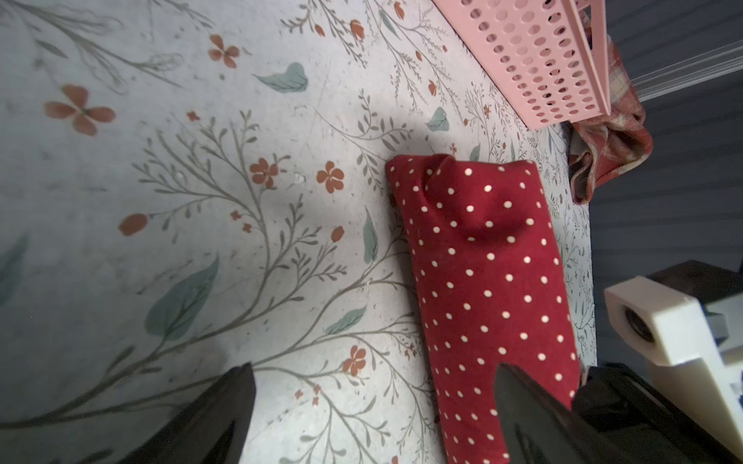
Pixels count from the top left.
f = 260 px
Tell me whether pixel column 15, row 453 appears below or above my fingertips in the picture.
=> below
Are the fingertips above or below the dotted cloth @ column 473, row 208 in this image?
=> below
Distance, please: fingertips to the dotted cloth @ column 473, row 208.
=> 9.1 cm
